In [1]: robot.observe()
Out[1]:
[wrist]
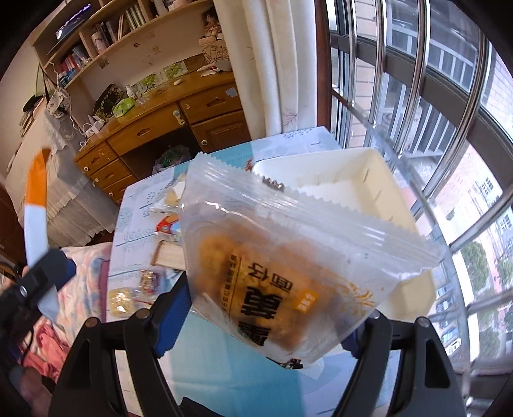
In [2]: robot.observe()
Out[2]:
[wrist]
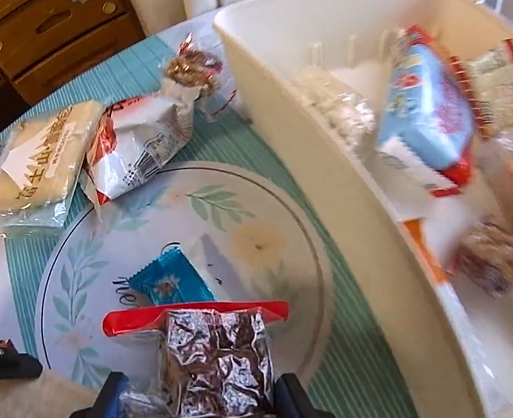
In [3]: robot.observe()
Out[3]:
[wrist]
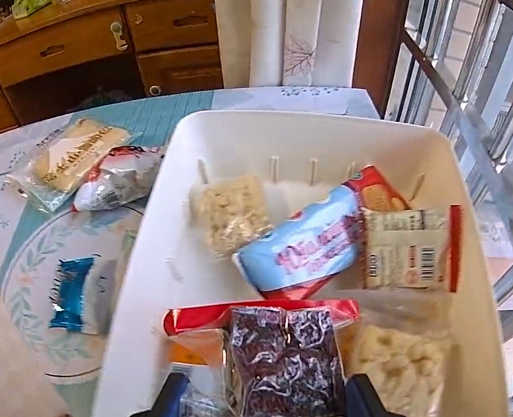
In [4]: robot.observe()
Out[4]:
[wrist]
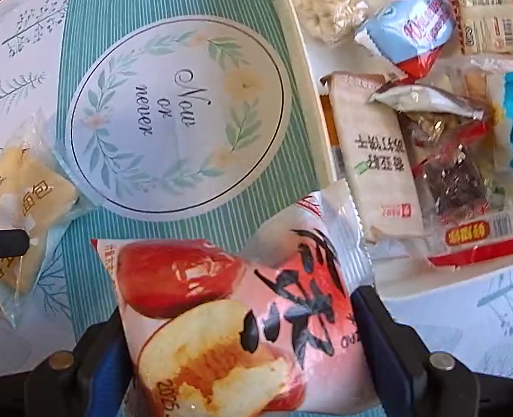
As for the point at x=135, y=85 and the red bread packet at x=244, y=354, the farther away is the point at x=135, y=85.
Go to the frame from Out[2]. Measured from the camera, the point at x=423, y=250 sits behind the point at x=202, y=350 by 6.9 cm.
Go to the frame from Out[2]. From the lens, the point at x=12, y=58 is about 59.4 cm away.
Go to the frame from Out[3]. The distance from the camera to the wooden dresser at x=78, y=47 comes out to 85.2 cm.
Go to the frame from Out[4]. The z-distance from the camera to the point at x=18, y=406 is 5.9 cm.
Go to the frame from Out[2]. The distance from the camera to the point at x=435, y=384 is 11.6 cm.
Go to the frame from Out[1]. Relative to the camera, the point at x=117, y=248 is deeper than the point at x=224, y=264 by 34.6 cm.
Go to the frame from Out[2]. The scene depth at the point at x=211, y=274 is 20.4 cm.
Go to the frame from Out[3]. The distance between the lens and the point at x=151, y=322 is 23.8 cm.
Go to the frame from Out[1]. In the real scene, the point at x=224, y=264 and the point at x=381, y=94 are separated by 46.7 cm, point to point.
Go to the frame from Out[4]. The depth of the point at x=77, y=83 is 29.4 cm.
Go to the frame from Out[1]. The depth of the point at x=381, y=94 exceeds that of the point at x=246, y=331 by 20.8 cm.
